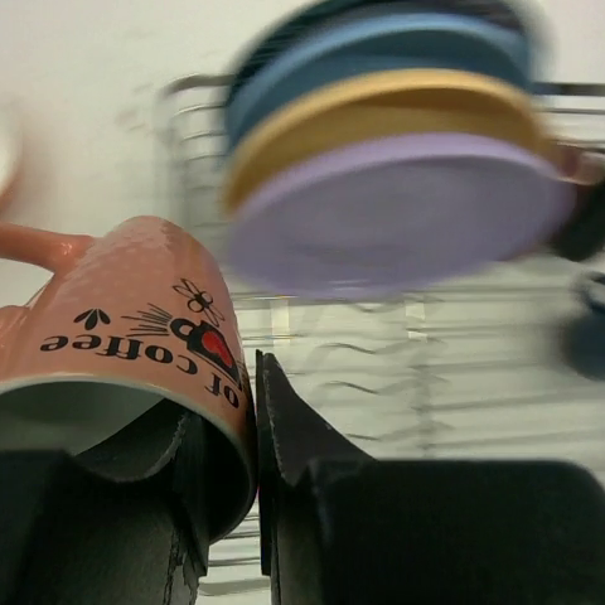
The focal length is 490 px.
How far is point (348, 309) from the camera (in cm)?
41.7
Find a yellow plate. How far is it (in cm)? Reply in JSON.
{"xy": [403, 101], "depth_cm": 23.4}
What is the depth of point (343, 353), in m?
0.410
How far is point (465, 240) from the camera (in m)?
0.328
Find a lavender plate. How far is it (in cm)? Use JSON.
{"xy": [382, 217], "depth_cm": 31.7}
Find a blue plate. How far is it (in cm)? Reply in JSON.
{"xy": [396, 38], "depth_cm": 23.5}
